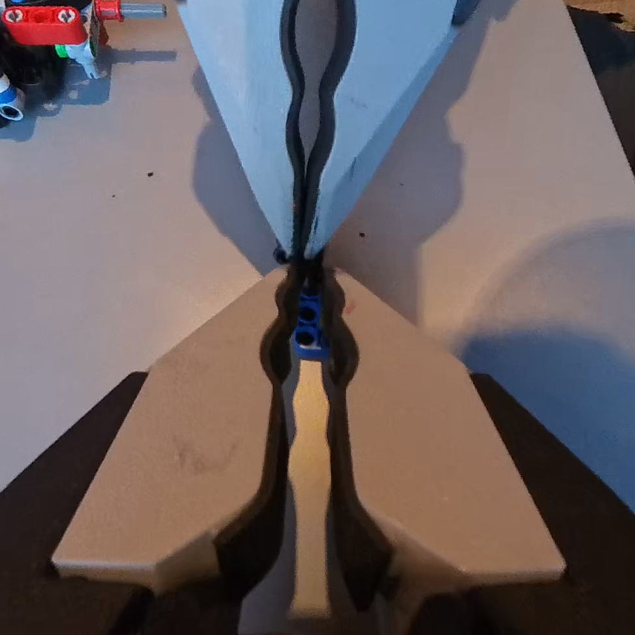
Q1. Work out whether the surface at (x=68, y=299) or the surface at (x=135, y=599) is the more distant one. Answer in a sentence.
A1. Between the surface at (x=68, y=299) and the surface at (x=135, y=599), the one lying at greater depth is the surface at (x=68, y=299).

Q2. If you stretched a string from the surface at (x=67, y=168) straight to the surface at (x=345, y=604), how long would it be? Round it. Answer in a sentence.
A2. The surface at (x=67, y=168) and the surface at (x=345, y=604) sit about 6 inches from each other.

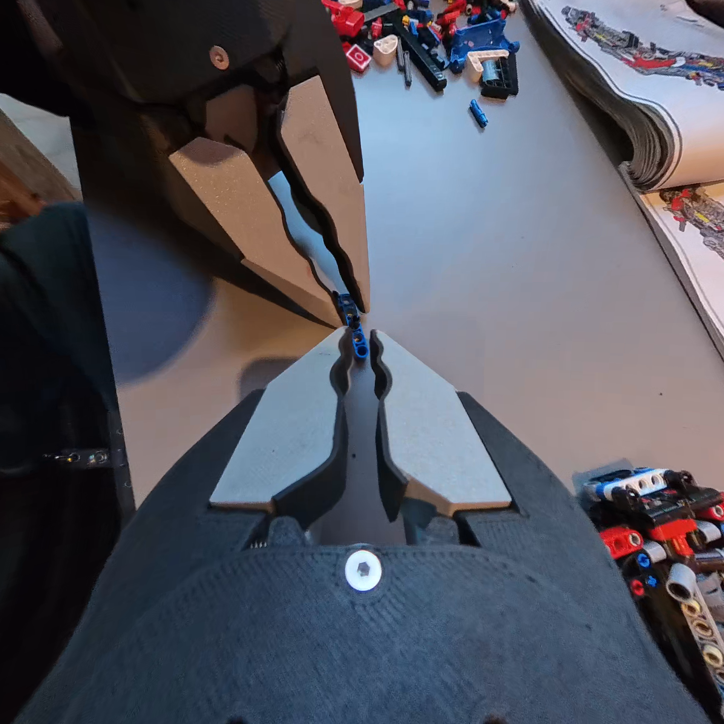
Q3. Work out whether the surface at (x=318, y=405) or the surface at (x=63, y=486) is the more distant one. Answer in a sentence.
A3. Between the surface at (x=318, y=405) and the surface at (x=63, y=486), the one lying at greater depth is the surface at (x=63, y=486).

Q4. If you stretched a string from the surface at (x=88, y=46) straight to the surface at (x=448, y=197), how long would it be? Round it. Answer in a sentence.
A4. The surface at (x=88, y=46) and the surface at (x=448, y=197) sit about 8 inches from each other.

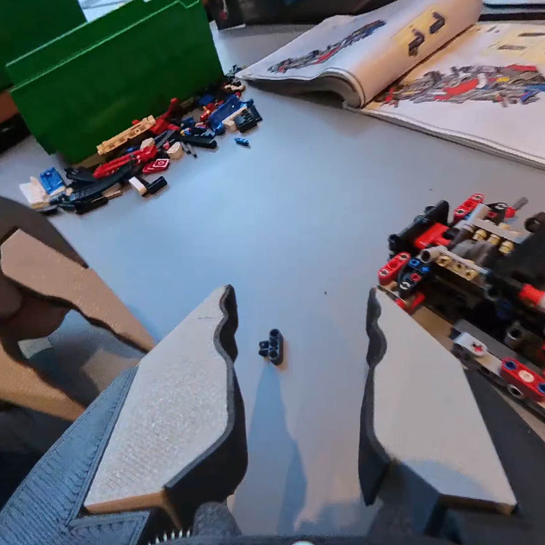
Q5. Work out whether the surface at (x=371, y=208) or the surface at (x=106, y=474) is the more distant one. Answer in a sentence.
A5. Between the surface at (x=371, y=208) and the surface at (x=106, y=474), the one lying at greater depth is the surface at (x=371, y=208).

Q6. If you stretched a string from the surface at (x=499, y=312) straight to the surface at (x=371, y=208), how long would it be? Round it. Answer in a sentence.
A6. The surface at (x=499, y=312) and the surface at (x=371, y=208) sit about 6 inches from each other.

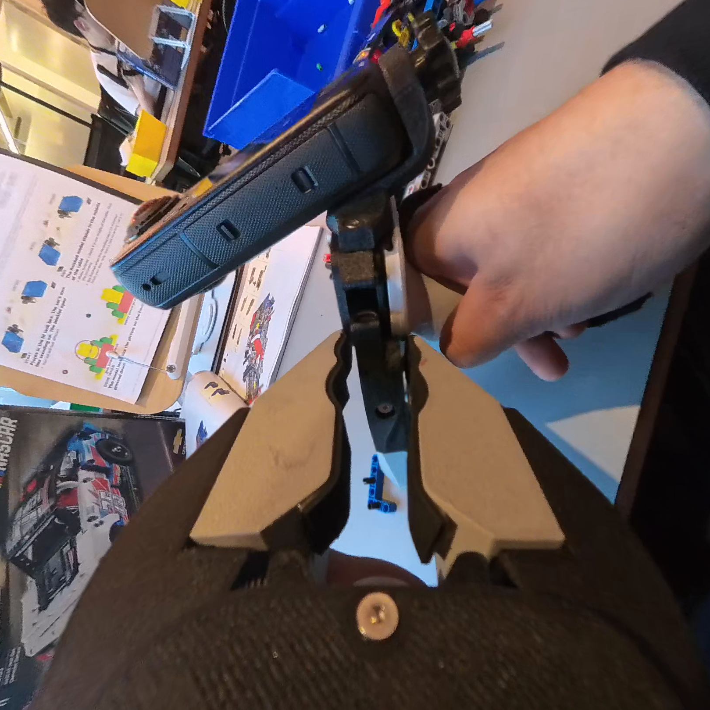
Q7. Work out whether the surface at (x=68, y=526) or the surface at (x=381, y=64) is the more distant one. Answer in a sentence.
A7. Between the surface at (x=68, y=526) and the surface at (x=381, y=64), the one lying at greater depth is the surface at (x=68, y=526).

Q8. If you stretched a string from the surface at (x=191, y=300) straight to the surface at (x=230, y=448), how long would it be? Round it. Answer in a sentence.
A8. The surface at (x=191, y=300) and the surface at (x=230, y=448) sit about 21 inches from each other.

